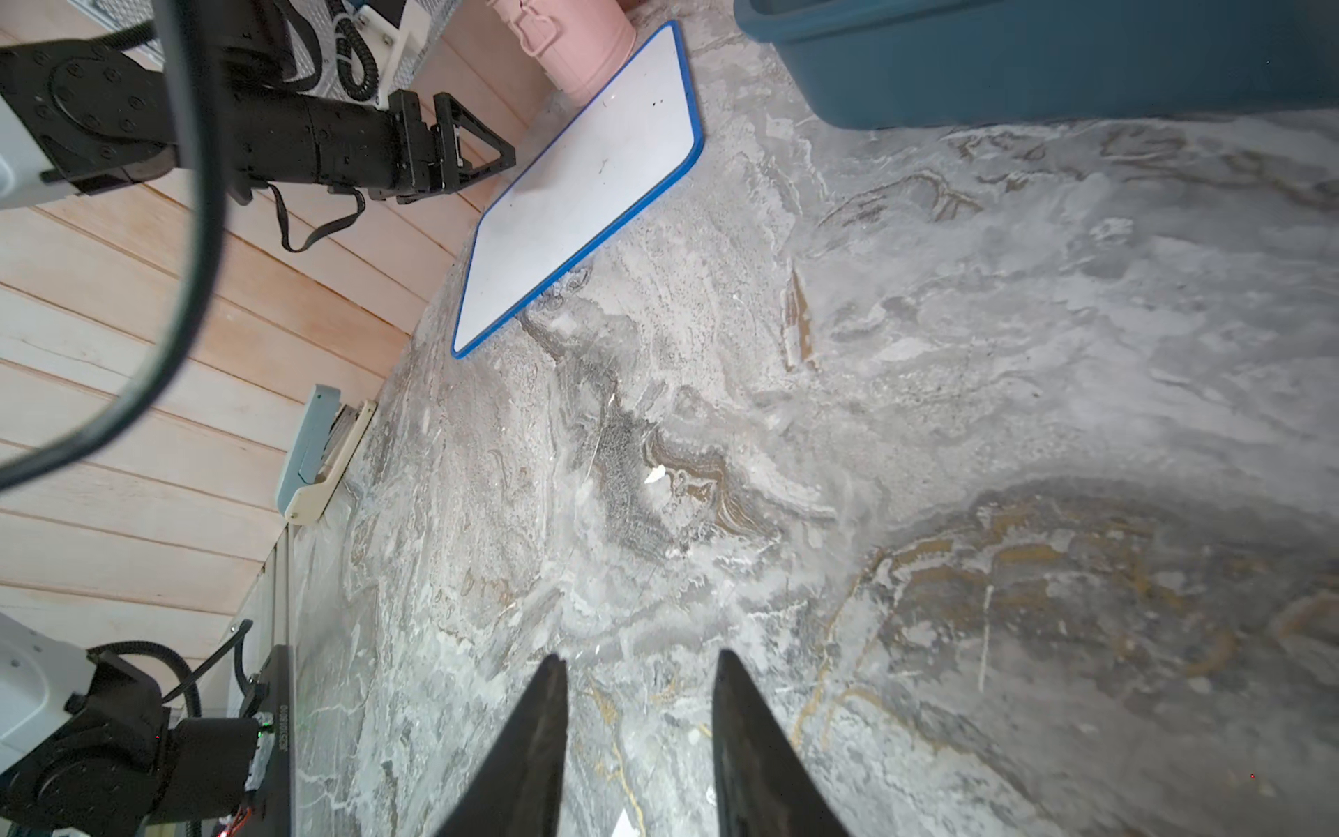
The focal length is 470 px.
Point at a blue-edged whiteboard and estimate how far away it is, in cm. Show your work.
Location: (586, 181)
Edge pixels: (453, 330), (691, 80)
Size in the image = sqrt((691 - 453)^2 + (330 - 80)^2) = 345 px
Real size: about 31.0 cm
Distance = focal length * real size / size in the image = 470 * 31.0 / 345 = 42.2 cm
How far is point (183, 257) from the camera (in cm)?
49.0
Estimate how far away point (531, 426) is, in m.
0.322
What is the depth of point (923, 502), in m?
0.152
